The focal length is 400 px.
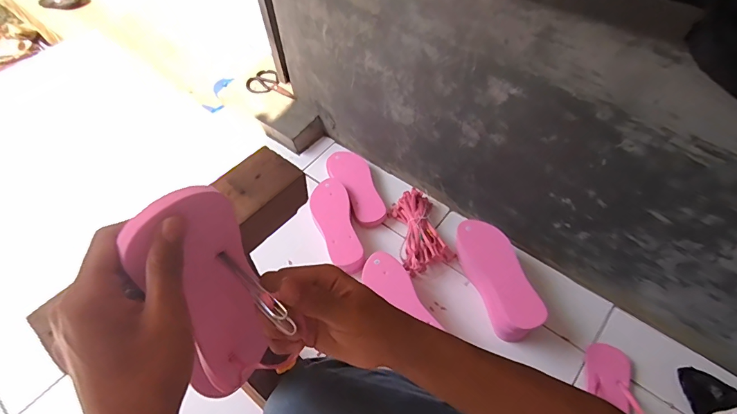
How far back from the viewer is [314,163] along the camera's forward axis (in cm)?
112.1

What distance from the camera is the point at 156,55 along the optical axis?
1.636 m

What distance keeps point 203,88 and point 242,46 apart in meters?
0.224

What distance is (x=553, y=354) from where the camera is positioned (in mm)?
772

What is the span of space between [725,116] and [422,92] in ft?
1.553

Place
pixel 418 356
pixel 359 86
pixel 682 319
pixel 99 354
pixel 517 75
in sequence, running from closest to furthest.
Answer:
1. pixel 99 354
2. pixel 418 356
3. pixel 517 75
4. pixel 682 319
5. pixel 359 86

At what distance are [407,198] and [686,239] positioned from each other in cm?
52.1

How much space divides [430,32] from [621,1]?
0.284 meters

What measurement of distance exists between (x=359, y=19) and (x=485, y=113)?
1.017 feet

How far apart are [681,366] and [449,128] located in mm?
603

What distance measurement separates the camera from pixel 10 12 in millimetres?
2109

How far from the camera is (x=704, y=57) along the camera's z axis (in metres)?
0.460

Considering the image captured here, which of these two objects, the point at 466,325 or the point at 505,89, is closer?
the point at 505,89

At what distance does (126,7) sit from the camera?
70.23 inches

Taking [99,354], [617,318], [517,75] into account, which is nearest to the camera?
[99,354]

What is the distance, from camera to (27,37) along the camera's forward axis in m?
1.997

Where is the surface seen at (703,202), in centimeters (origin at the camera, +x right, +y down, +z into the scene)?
(47.3, -0.6, 57.0)

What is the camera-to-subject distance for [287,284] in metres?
0.279

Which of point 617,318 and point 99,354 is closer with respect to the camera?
point 99,354

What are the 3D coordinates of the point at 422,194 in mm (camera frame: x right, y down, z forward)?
(136, -32, 1010)

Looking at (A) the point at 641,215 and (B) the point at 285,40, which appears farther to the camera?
(B) the point at 285,40

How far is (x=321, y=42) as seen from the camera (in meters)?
0.914

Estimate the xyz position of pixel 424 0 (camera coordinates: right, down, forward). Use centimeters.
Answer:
(9.2, -34.3, 66.8)
